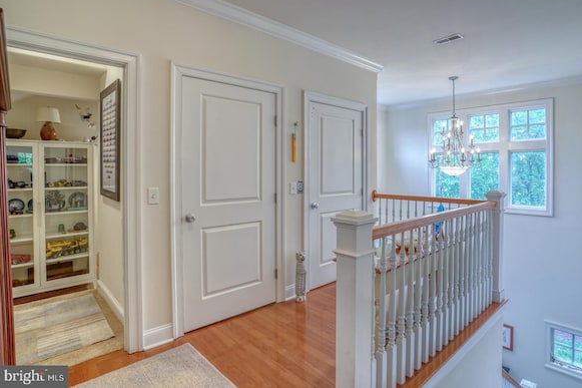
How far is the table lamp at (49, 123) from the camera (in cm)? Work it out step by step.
Endpoints: (49, 107), (49, 140)
Real span ≈ 37.8 cm
Apparent span = 140 − 107 = 33 px
Focal length ≈ 310 px
Depth = focal length × real span ÷ apparent span = 310 × 37.8 ÷ 33 = 355.1 cm
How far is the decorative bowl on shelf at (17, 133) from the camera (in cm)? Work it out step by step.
Endpoints: (5, 133), (25, 134)
Real span ≈ 21.6 cm
Apparent span = √((25 − 5)² + (134 − 133)²) = 20 px
Depth = focal length × real span ÷ apparent span = 310 × 21.6 ÷ 20 = 334.8 cm
